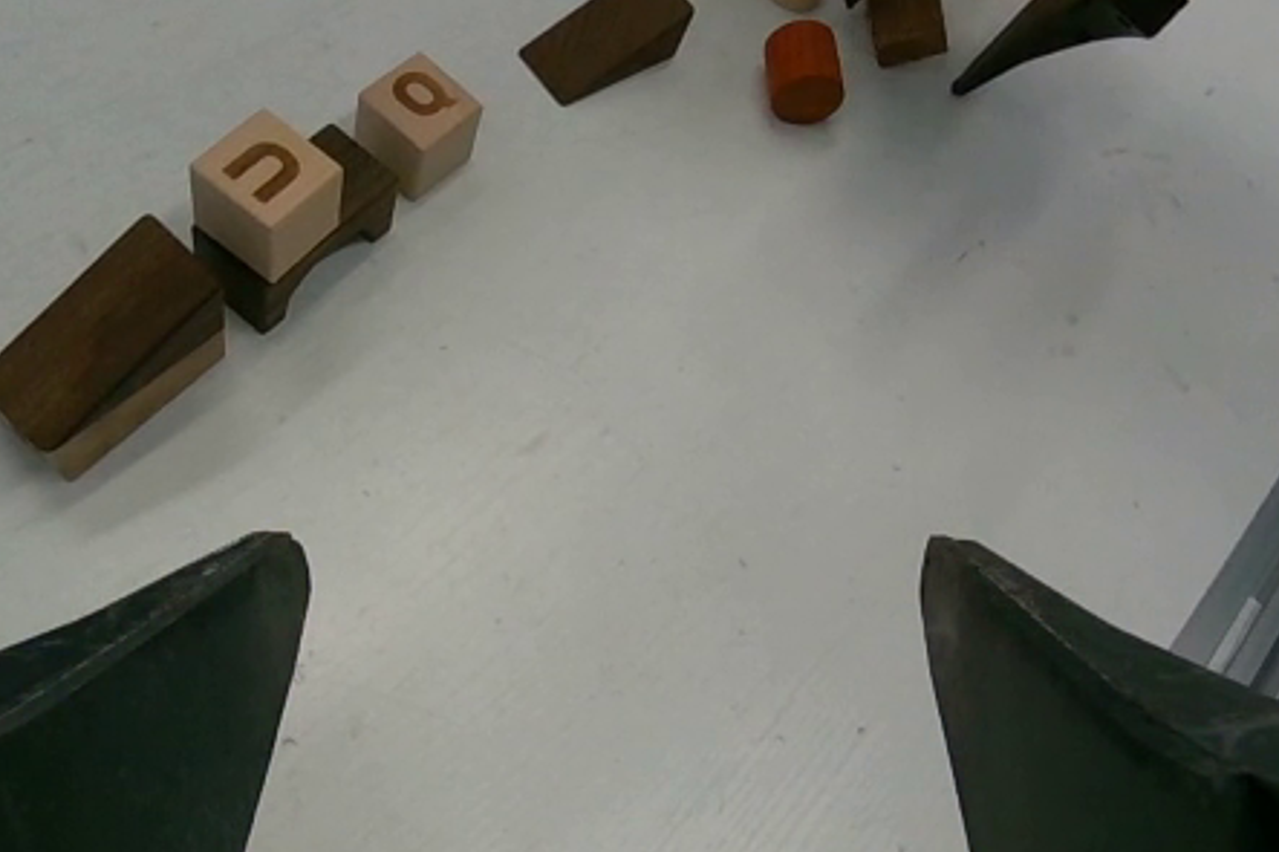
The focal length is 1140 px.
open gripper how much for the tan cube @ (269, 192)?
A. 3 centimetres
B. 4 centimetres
B.

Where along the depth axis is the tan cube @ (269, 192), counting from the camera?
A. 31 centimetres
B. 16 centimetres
A.

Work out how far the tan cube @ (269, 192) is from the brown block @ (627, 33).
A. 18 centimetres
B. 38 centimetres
A.

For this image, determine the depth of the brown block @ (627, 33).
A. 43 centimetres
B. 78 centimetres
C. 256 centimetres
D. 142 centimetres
A.

